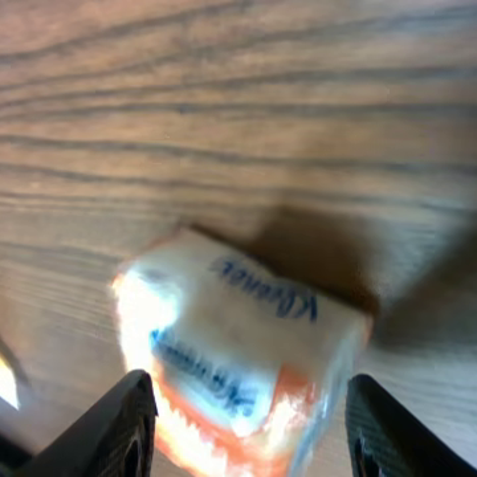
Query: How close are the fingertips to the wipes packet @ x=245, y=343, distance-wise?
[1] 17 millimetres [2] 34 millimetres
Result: [1]
